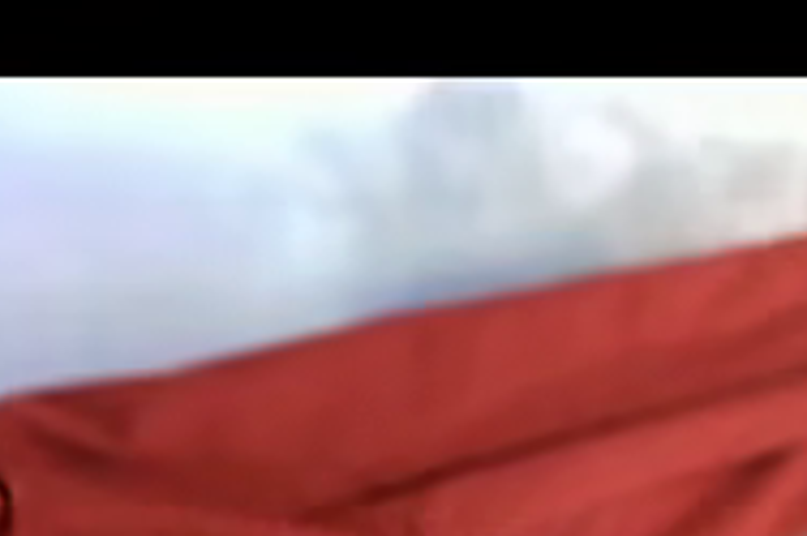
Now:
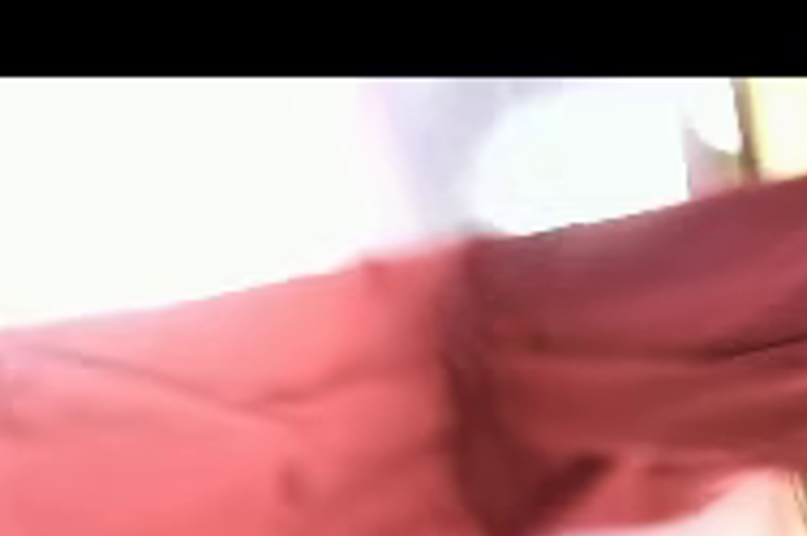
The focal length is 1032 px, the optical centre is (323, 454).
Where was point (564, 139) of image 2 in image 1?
out of view
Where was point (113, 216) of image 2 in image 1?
[513, 220]
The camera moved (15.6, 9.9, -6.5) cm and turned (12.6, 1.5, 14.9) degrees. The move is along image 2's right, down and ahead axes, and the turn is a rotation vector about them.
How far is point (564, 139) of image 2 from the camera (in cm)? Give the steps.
Same point in image 1: out of view, so can't triangulate
Depth ≈ 66.0 cm
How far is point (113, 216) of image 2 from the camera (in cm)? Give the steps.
Same point in image 1: (513, 220)
Lens distortion: small
With the camera's turn undone = (513, 220) rotated by (-12.6, -1.5, -14.9) degrees = (445, 413)
Parallax in x = 445 - 113 = 332 px
Pixels from centre = 445 - 323 = 122 px
Depth = (focal length · move right - pixels from centre · move ahead) / parallax = (1032 · 15.6 - 122 · (-6.5)) / 332 = (16099.2 - (-793)) / 332 = 16892.2 / 332 = 50.9 cm
